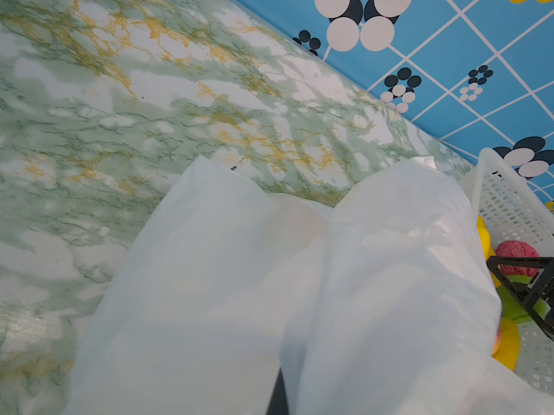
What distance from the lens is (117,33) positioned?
0.344m

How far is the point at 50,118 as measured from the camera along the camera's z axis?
28.7 centimetres

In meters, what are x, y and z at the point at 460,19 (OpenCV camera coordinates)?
(0.281, -0.268, 0.423)

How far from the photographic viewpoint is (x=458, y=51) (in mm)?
461

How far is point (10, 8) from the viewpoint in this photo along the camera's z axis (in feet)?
0.994

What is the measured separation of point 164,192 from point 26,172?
0.361 ft

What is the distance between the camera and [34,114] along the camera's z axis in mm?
283

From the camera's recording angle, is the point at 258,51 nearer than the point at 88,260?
No

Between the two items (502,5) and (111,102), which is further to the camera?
(502,5)

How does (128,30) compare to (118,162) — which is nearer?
(118,162)

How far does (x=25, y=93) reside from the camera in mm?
285

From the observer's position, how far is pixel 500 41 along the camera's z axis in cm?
43.5

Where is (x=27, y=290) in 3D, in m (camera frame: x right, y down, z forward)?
(-0.191, 0.060, 0.243)

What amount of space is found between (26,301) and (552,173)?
910 millimetres

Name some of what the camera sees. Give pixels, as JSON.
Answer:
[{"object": "bag", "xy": [204, 302]}]

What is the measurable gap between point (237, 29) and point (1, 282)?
0.383 m

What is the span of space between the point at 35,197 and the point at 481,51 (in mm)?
615

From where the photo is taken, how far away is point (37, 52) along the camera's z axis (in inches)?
11.85
